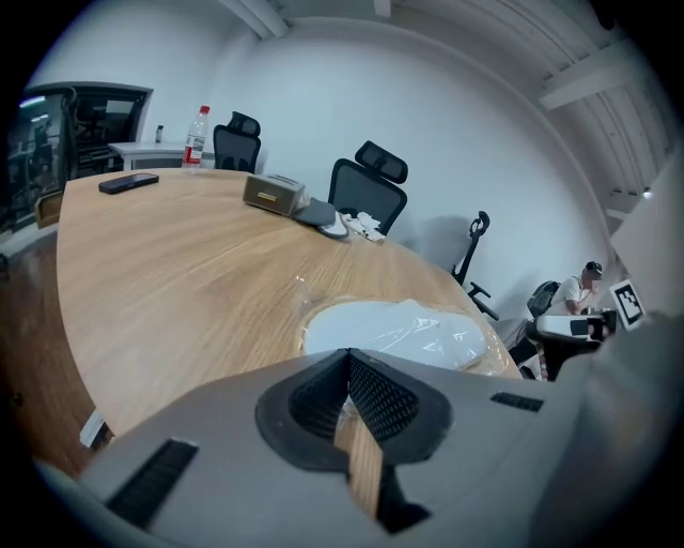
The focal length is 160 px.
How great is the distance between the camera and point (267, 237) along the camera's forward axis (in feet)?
0.85

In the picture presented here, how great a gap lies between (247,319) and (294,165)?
175.8cm

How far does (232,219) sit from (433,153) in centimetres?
161.9

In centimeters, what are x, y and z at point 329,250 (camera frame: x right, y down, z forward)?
(-3.0, -4.2, 31.9)

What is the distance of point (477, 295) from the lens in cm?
154.6

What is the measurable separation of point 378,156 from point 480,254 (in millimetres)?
1401

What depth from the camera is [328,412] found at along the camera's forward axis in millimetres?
80

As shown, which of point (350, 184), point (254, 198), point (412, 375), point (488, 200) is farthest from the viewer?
point (488, 200)

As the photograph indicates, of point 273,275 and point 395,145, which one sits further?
point 395,145

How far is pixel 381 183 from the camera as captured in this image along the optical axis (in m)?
0.97

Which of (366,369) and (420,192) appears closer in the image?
(366,369)

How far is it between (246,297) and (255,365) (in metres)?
0.07

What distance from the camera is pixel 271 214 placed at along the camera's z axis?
0.35 meters

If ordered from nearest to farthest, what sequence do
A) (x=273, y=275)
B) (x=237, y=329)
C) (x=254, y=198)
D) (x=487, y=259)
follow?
1. (x=237, y=329)
2. (x=273, y=275)
3. (x=254, y=198)
4. (x=487, y=259)

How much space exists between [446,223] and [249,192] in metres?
1.60

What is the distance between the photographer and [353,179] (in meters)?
0.92

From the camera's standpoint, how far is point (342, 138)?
1233 mm

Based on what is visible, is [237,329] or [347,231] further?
[347,231]

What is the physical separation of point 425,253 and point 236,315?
1673mm

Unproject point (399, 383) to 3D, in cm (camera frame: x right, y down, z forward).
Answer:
(2.5, 5.2, 6.4)

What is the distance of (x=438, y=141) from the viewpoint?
1.07 meters

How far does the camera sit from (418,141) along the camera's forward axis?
1.11 meters

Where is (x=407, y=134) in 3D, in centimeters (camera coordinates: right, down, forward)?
(54.8, -120.3, 110.3)
